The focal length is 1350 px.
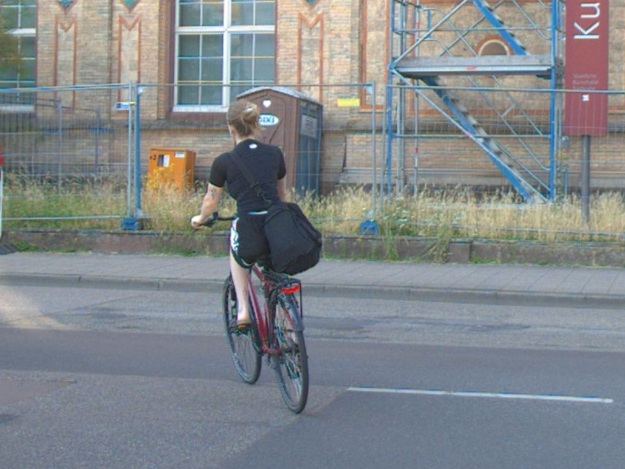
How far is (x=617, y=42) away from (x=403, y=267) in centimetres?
638

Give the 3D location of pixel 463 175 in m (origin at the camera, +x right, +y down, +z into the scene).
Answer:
(2.50, -0.92, 22.31)

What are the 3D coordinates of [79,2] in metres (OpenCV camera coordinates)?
(-4.33, -4.16, 25.79)

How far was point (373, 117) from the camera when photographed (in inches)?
896

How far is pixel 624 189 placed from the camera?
2120cm

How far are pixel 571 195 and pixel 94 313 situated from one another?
6.96 m

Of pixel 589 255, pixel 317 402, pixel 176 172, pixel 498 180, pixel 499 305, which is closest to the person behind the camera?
pixel 317 402

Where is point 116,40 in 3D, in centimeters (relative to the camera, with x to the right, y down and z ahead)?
(-363, -345, 2560)

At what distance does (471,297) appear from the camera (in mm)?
15179

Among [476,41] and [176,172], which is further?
[176,172]

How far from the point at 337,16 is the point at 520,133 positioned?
161 inches

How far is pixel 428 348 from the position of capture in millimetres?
11020

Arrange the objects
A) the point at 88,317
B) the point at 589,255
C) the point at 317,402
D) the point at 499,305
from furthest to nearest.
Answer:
the point at 589,255
the point at 499,305
the point at 88,317
the point at 317,402

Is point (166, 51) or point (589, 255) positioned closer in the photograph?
point (589, 255)

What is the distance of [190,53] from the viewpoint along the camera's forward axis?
2948 centimetres

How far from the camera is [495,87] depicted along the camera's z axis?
72.6 feet

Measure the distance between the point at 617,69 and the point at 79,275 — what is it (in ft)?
31.1

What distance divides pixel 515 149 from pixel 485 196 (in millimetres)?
927

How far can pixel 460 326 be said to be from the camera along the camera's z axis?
12870 mm

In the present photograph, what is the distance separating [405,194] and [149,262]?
158 inches

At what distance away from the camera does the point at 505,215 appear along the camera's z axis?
60.0 feet

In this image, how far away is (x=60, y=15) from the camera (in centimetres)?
2595

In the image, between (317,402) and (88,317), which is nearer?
(317,402)
